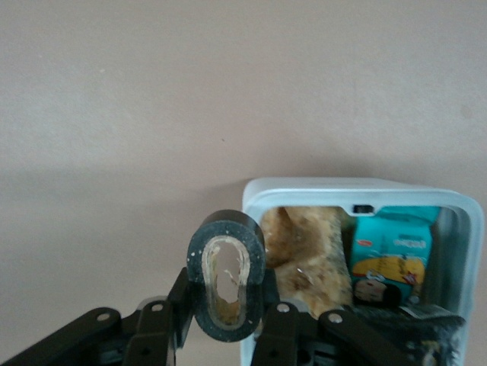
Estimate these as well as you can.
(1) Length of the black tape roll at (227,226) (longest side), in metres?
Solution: 0.063
